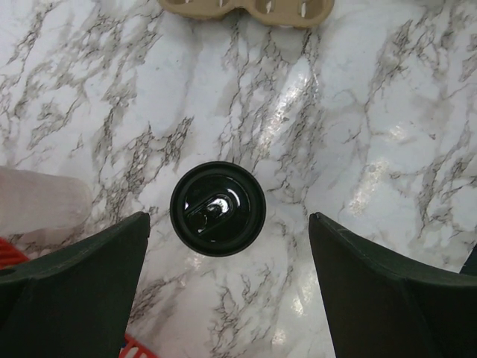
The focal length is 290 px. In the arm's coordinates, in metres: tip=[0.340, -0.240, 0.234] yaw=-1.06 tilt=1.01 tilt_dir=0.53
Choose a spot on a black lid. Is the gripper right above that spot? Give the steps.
Black lid: pixel (218, 201)
Going straight down, the gripper lands at: (238, 221)
Gap right in the picture ≈ -0.018 m
Gap up in the picture ≈ 0.018 m
Picture right, in the arm's axes = (cos(yaw), sin(yaw)) = (cos(-1.06), sin(-1.06)) = (0.489, -0.872)
Picture up, in the arm's axes = (-sin(yaw), cos(yaw)) = (0.872, 0.489)
Move = gap right × picture right + gap up × picture up = -0.018 × (0.489, -0.872) + 0.018 × (0.872, 0.489) = (0.007, 0.024) m
Target = tip + move = (0.340, -0.240) + (0.007, 0.024) = (0.347, -0.216) m
Length of the move = √(0.007² + 0.024²) = 0.025 m
Lined up (within 0.02 m)? 0.025 ≥ 0.02, so no
